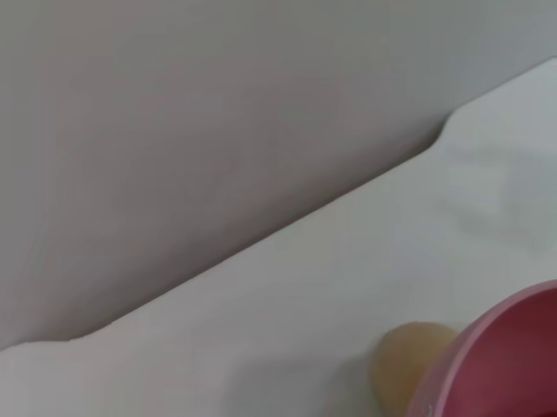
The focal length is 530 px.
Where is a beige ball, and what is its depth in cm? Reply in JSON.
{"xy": [409, 349], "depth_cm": 30.7}
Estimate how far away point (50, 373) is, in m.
0.358
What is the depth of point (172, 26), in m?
0.271
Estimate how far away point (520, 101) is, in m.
0.481
